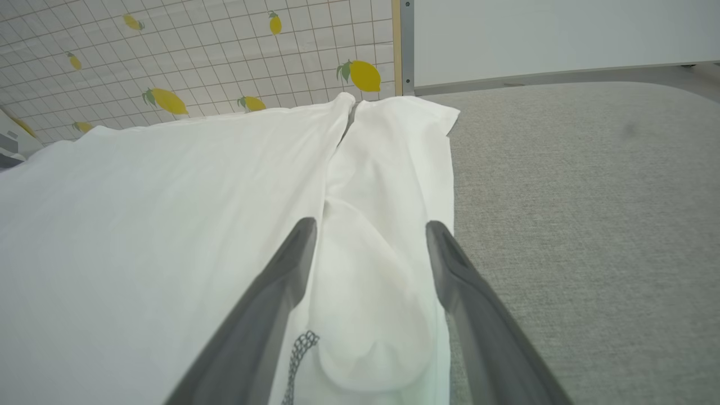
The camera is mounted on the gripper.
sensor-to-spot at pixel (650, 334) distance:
0.114 m
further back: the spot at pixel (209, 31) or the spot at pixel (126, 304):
the spot at pixel (209, 31)
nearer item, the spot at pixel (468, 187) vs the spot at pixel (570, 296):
the spot at pixel (570, 296)
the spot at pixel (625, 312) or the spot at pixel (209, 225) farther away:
the spot at pixel (209, 225)
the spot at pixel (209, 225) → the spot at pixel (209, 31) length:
0.715 m
